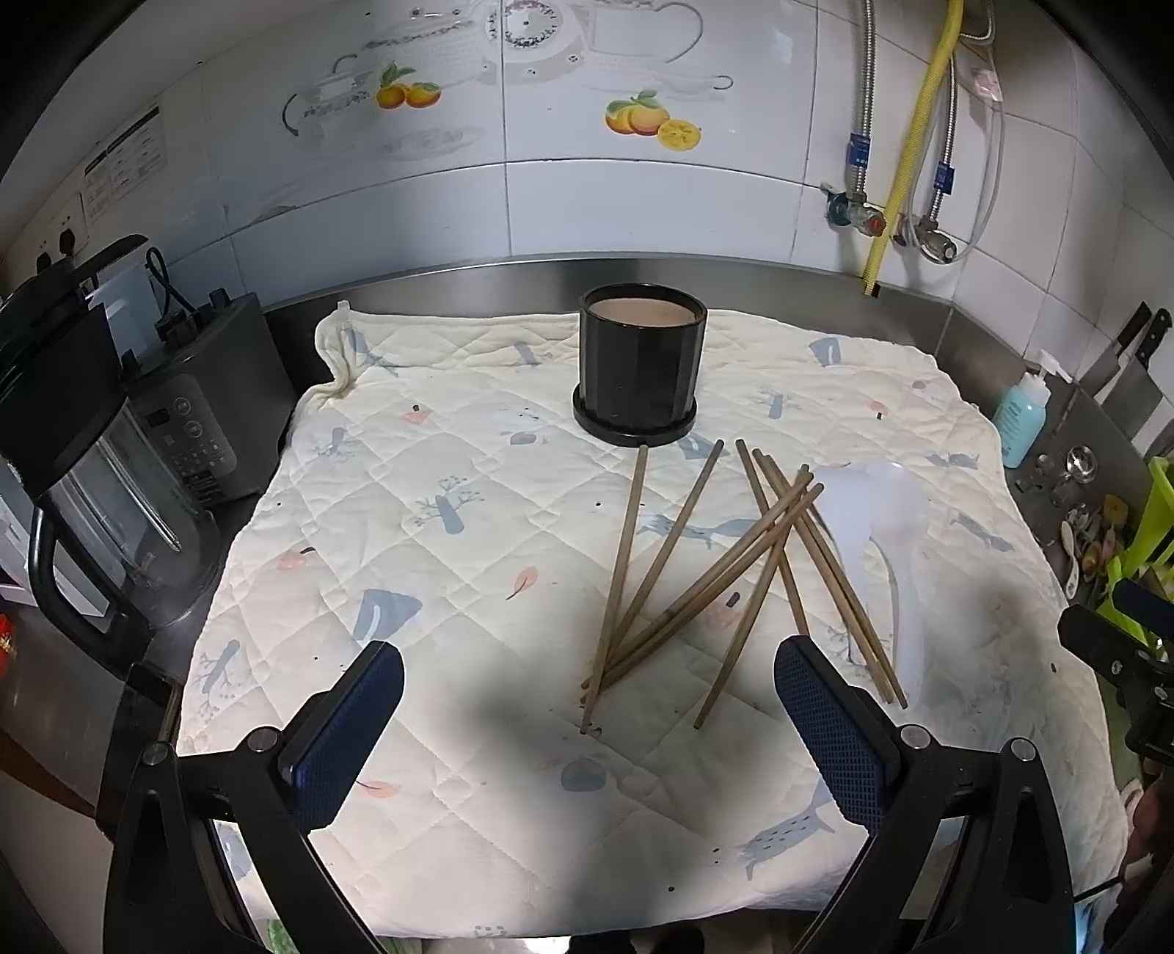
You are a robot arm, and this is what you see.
Edge to edge, how wide is the black cylindrical holder?
Options: 10 centimeters | 5 centimeters | 3 centimeters
10 centimeters
Tell me which of the black cylindrical holder and the wooden utensil near column 642, row 455 sits nearer to the lens.
Options: the wooden utensil | the black cylindrical holder
the black cylindrical holder
